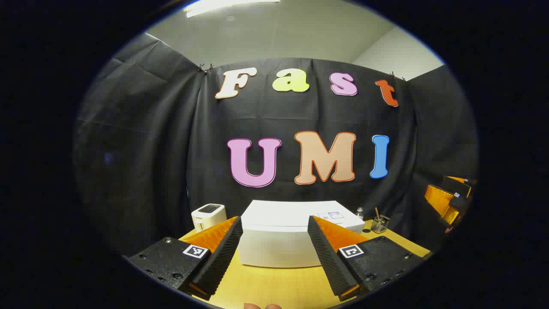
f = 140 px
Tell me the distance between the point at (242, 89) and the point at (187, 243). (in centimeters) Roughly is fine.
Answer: Approx. 94 cm
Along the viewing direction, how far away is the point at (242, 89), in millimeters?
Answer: Approx. 787 mm
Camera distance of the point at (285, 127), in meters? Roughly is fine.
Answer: Approx. 0.73 m
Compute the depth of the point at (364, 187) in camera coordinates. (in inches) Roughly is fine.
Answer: Approx. 26 in
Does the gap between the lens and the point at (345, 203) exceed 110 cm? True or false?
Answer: False
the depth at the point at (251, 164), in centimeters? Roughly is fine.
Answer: Approx. 73 cm
